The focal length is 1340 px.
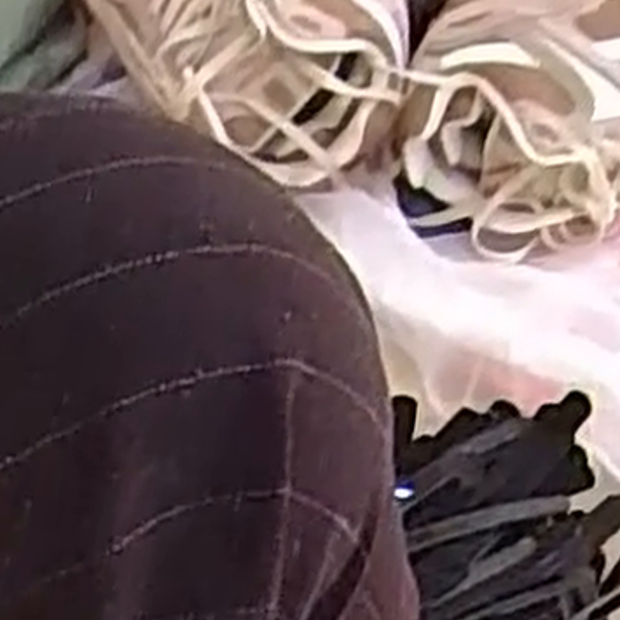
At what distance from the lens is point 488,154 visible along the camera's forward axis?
0.810 metres

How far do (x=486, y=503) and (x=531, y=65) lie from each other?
251 millimetres

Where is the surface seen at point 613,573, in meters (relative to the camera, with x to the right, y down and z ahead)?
(0.153, 0.134, 0.685)

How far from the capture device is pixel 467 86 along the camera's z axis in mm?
775

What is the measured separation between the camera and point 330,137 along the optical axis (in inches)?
32.48

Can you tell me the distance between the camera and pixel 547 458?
2.306 feet

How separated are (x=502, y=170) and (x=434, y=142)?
0.144 feet

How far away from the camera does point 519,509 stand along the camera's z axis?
682 millimetres

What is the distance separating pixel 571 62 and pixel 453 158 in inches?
3.71

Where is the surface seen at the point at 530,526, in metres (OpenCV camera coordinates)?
(0.110, 0.109, 0.679)

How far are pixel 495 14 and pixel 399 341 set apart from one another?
19.0 centimetres

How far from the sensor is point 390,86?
0.791m

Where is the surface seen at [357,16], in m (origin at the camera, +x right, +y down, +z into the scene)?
(0.026, -0.164, 0.770)

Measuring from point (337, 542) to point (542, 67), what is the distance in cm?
56.2

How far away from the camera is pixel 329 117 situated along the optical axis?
813 mm

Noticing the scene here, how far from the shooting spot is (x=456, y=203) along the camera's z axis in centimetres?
85.2

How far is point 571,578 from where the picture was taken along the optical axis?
65.7 centimetres
